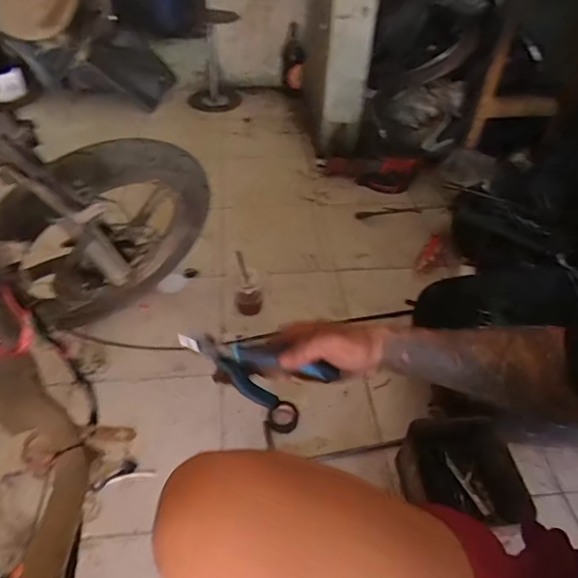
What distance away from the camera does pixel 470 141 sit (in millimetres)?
1717

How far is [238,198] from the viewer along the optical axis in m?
1.57

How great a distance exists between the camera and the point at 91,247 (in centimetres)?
75.7

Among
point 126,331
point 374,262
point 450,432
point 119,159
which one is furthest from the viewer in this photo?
point 374,262

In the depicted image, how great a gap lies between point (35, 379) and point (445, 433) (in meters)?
0.67

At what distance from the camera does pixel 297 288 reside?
1182 mm

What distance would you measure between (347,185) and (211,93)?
1077mm

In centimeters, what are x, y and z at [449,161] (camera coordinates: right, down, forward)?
(57.9, -45.9, 166.5)

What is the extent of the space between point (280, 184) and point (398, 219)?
42.1 centimetres

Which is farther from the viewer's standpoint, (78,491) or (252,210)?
(252,210)

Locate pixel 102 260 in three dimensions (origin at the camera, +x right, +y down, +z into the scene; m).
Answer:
(-0.323, -0.050, 0.799)

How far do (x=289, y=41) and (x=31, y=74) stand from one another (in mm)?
1124

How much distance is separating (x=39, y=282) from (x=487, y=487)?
32.72 inches

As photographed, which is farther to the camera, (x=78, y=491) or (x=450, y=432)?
(x=450, y=432)

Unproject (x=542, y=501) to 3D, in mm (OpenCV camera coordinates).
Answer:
(457, 385, 834)

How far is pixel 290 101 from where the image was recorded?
2.17 metres

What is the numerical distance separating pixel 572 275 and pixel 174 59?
1993 mm

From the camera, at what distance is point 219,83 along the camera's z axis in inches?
87.56

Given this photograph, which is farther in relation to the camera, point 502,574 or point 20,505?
point 20,505

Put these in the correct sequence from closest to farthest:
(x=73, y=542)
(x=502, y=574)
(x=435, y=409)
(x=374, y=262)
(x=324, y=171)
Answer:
(x=502, y=574), (x=73, y=542), (x=435, y=409), (x=374, y=262), (x=324, y=171)

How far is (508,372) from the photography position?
0.47 m

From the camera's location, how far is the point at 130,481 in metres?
0.81

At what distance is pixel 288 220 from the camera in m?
1.43
